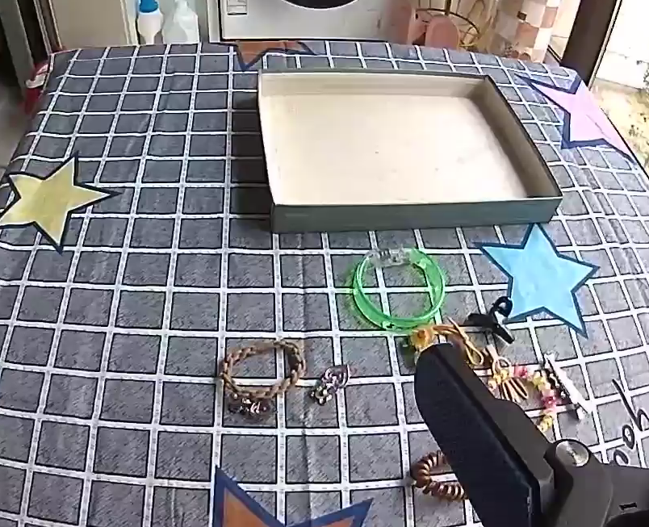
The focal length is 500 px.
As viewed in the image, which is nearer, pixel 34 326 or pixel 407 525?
pixel 407 525

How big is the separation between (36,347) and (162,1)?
1.417 m

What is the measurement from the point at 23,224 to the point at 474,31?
161.2 cm

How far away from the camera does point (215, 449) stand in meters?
0.316

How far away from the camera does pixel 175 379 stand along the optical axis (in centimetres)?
34.3

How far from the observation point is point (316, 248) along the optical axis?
16.94 inches

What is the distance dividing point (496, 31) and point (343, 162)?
1030 mm

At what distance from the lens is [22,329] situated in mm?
343

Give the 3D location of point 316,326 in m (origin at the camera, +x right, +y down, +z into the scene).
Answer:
(-0.006, 0.048, 0.384)

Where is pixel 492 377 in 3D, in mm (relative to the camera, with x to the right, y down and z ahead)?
(133, 89, 366)

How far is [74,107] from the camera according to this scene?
0.509 m

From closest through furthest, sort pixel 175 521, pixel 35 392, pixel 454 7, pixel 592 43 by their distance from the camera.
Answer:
pixel 175 521, pixel 35 392, pixel 592 43, pixel 454 7

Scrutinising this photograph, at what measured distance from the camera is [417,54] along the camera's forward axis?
25.50 inches

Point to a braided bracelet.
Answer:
(261, 369)

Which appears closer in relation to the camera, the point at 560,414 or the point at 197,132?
the point at 560,414

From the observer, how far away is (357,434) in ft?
1.104

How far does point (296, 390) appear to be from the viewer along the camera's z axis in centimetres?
35.2

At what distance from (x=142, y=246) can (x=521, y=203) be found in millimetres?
351
